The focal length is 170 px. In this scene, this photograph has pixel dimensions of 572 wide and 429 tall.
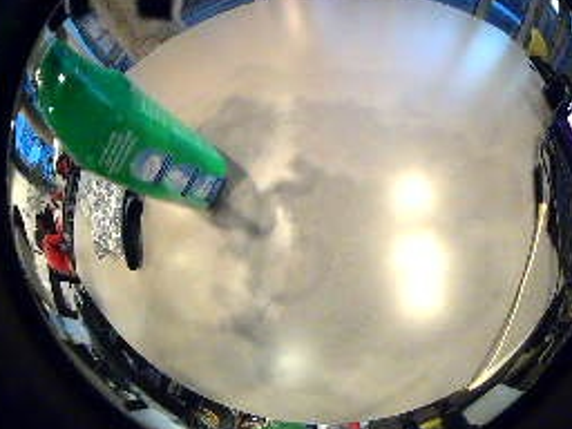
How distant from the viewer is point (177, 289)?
7.21 inches

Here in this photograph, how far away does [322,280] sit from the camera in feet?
0.477

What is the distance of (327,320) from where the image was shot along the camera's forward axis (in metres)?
0.140

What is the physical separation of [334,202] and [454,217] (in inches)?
4.94

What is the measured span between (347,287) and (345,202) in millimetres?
76

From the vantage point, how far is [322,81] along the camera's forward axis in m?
0.168

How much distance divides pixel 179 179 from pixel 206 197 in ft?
0.129

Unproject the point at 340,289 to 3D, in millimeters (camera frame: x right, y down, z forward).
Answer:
(45, 67, 140)

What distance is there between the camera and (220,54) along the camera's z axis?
23.3 centimetres

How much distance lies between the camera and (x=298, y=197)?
0.159 m

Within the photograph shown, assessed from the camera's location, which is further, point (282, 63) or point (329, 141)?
point (282, 63)

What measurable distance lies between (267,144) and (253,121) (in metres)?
0.040

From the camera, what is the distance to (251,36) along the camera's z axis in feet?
0.726

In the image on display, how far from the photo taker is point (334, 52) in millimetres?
169

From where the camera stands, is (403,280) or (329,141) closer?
(403,280)

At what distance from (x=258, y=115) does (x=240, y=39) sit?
0.837ft

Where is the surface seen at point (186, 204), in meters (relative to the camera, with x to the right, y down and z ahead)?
(-0.088, -0.005, 0.141)

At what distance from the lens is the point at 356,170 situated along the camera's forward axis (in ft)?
0.484

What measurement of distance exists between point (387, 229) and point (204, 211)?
0.188 meters

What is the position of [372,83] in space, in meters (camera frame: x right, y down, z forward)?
(0.106, -0.161, 0.151)
